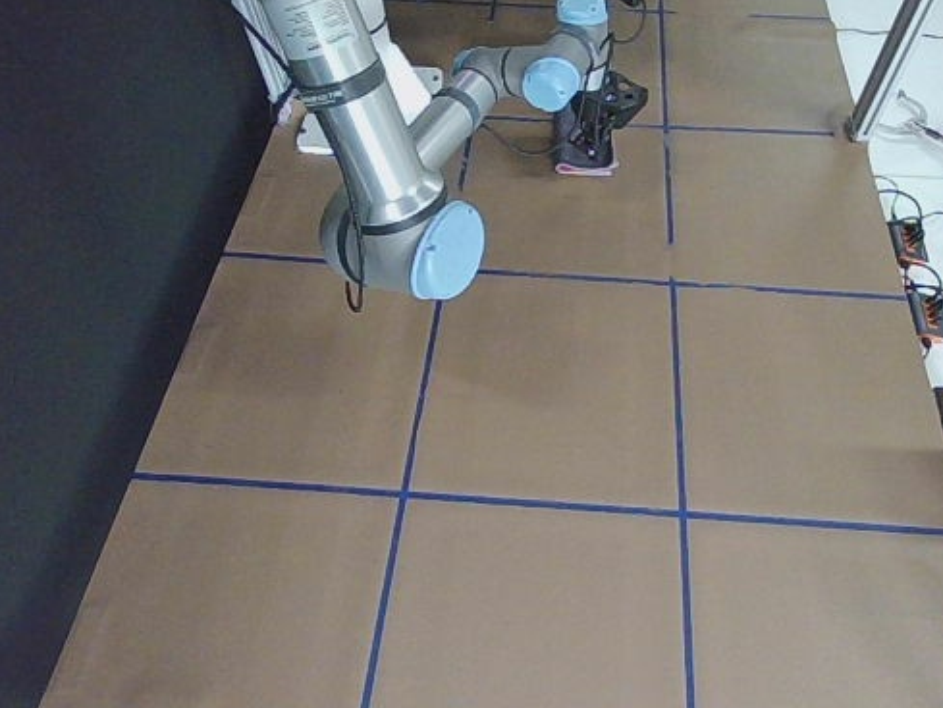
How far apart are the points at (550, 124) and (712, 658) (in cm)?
100.3
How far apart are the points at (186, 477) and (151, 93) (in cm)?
61.3
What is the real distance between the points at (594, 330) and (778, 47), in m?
0.887
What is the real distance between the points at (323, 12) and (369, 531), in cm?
67.9
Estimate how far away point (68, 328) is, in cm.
100.3
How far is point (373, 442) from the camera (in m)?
1.067
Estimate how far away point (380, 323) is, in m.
1.186
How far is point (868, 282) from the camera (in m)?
1.237
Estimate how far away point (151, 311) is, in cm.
123.4
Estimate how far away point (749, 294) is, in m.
1.225
